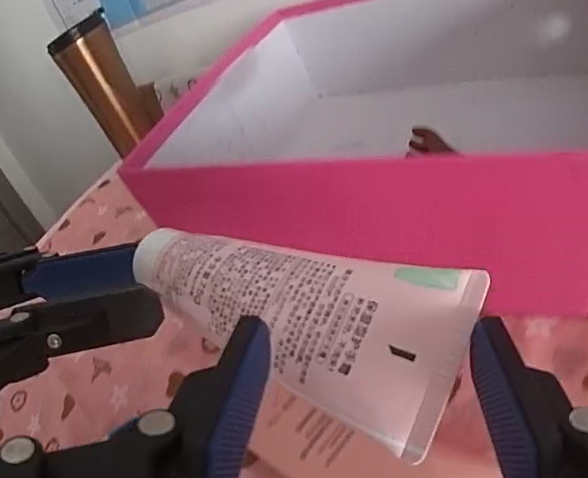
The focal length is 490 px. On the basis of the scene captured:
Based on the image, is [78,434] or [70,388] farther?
[70,388]

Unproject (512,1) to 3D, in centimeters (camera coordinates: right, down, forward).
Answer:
(16.8, -18.7, 32.2)

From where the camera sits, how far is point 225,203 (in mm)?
274

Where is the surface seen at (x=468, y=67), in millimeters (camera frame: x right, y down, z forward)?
(151, -150, 388)

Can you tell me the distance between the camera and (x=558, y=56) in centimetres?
33.5

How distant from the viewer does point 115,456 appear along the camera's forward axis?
0.072 meters

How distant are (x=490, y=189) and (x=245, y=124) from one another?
277 mm

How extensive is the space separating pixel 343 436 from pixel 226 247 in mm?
97

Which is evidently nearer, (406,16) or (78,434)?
(78,434)

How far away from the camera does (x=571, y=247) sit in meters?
0.180

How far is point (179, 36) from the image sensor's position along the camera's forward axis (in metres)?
0.603

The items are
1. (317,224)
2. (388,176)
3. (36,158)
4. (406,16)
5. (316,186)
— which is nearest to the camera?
(388,176)

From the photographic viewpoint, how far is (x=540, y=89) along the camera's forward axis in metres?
0.347

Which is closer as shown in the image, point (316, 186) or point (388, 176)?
point (388, 176)

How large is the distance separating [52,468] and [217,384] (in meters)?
0.037

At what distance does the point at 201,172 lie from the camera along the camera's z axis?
0.263m

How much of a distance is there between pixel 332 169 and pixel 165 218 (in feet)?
0.515

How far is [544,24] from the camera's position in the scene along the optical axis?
1.059ft

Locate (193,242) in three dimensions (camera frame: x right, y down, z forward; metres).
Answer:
(-0.039, 0.001, 0.188)

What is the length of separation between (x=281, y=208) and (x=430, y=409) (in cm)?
15.7

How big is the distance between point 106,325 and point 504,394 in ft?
0.404

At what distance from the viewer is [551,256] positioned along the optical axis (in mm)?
189

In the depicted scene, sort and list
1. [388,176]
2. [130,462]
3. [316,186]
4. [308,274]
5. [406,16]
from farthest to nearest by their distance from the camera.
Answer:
[406,16] → [316,186] → [388,176] → [308,274] → [130,462]
